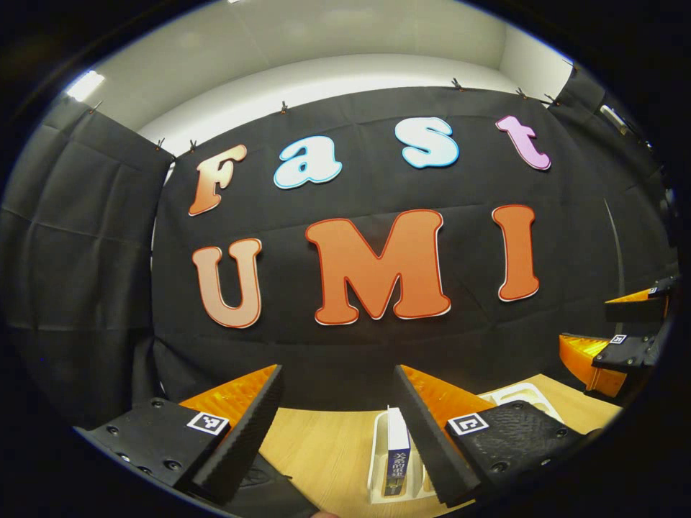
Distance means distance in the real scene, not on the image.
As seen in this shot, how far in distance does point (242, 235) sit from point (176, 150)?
0.873 metres

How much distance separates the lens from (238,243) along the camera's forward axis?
0.723 metres

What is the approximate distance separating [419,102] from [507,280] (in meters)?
0.810

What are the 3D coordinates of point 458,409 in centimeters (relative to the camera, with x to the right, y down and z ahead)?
(5.5, 8.0, 7.7)

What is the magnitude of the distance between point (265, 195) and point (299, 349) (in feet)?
1.947

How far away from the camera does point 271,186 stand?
74.1 centimetres

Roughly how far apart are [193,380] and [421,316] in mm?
1023

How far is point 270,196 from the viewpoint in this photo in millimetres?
735

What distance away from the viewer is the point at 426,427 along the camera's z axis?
0.069 meters

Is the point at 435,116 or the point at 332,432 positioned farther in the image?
the point at 435,116

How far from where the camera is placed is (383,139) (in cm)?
68.0

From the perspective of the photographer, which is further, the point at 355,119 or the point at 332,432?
the point at 355,119

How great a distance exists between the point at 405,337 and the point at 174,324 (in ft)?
3.074

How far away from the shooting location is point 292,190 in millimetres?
720

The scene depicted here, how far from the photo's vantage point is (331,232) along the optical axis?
2.148 ft

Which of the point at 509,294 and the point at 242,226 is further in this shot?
the point at 242,226

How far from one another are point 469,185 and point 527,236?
26.6cm

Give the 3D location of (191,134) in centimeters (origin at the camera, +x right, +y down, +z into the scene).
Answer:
(-86.0, -80.9, 90.0)

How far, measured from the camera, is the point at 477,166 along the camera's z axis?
0.618 metres

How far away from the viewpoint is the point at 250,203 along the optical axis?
2.459 ft

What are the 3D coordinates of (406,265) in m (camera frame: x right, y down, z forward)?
(0.165, 0.021, 0.608)
